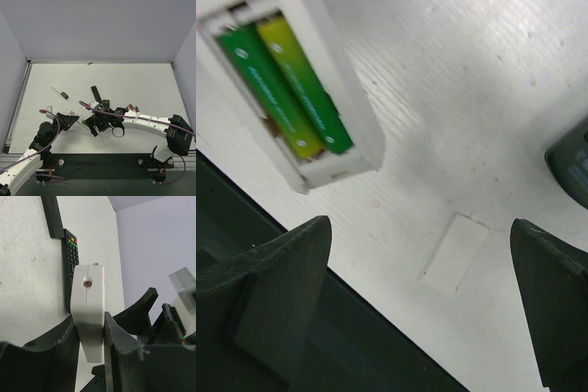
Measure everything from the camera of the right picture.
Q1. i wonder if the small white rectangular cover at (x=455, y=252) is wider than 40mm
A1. no

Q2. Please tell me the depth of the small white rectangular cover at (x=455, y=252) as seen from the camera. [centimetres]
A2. 24cm or so.

